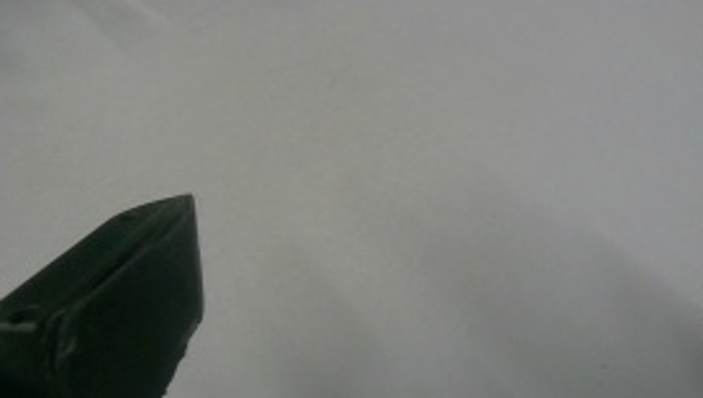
Q: Is the spot at (640, 396) nearer to the camera than the spot at (137, 368), or the other way round?
A: the spot at (137, 368)
Q: the spot at (658, 119) vs the spot at (481, 75), which is further away
A: the spot at (481, 75)
Q: What is the range offset of the spot at (316, 21) behind the spot at (227, 345)? Round it.
A: ~10cm
Q: How far from the camera would you say the spot at (201, 170) is? Round it.
A: ~21cm
Q: Kindly provide the distance between the spot at (137, 368) and the spot at (227, 345). Round it.
A: ~9cm
Q: Can you measure the spot at (316, 21) to the spot at (658, 119)? Round it.
A: ~15cm
Q: Quick check: how far is the spot at (481, 75) from the spot at (201, 170)? Round it.
A: ~11cm
